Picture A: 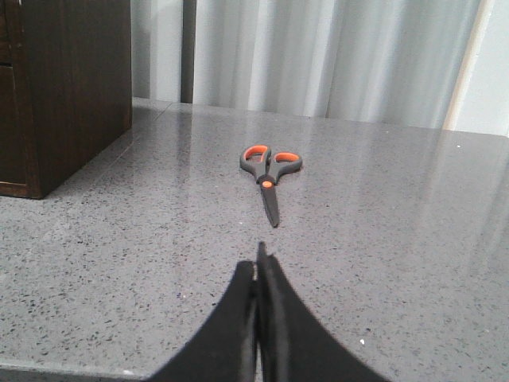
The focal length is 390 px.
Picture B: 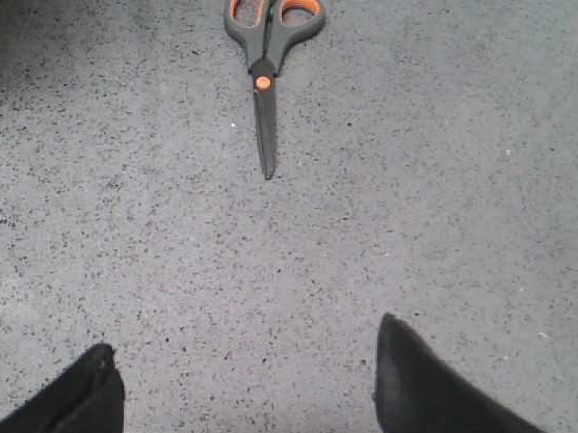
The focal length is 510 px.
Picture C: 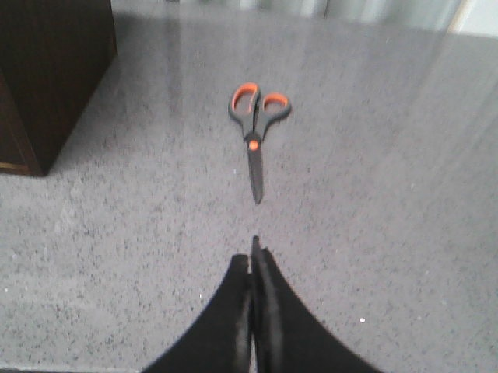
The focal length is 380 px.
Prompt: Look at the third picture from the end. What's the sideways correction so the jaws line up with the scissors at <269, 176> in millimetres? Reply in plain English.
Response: That's 14 mm right.

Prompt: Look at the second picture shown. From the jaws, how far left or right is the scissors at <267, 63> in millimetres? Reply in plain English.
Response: It comes to 13 mm right.

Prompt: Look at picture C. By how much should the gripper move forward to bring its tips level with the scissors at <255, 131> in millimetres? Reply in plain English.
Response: 342 mm in the pointing direction.

